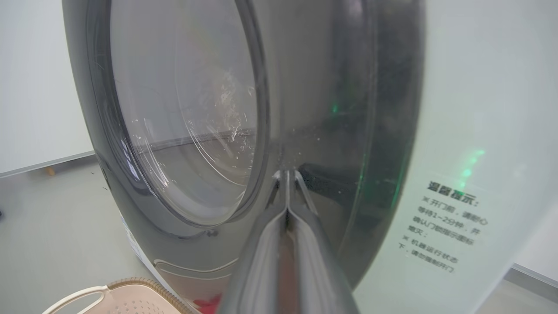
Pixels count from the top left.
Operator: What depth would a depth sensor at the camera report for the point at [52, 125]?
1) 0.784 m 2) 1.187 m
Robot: 1
